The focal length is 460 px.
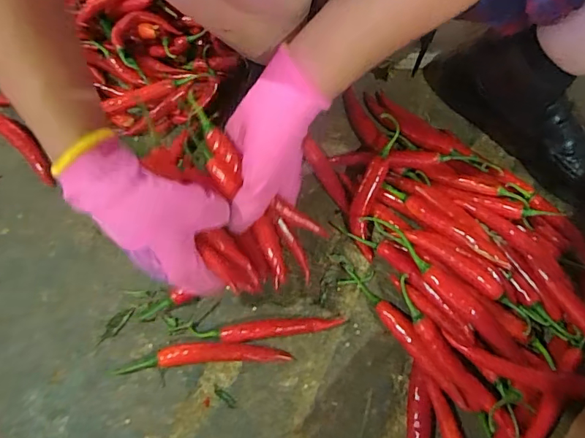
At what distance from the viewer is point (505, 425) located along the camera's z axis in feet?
1.317

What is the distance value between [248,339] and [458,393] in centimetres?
20.9

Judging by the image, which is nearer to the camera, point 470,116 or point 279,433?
point 279,433

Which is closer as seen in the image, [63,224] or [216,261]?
[216,261]

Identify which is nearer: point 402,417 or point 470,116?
point 402,417

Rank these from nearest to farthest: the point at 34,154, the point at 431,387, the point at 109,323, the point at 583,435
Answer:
the point at 583,435 < the point at 431,387 < the point at 109,323 < the point at 34,154

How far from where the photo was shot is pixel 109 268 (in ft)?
1.682

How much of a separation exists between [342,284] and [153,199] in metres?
0.238

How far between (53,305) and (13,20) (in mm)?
313

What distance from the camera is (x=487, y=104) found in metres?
0.536

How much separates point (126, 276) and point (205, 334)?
0.356 feet

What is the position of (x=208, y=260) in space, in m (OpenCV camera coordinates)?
(-0.066, 0.032, 0.366)

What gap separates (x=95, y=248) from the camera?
52.6 centimetres

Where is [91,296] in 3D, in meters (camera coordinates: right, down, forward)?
(-0.216, 0.083, 0.506)

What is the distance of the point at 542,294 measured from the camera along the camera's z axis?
445 millimetres

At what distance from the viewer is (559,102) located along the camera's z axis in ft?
1.566

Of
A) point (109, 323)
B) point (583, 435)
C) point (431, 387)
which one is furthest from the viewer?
point (109, 323)

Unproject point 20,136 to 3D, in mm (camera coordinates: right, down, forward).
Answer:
(-325, -99, 566)

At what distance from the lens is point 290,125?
37.0 cm

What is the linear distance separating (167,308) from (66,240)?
5.87 inches

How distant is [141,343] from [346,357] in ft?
0.695

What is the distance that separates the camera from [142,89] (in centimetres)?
55.5

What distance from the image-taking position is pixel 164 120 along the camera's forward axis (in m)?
0.564
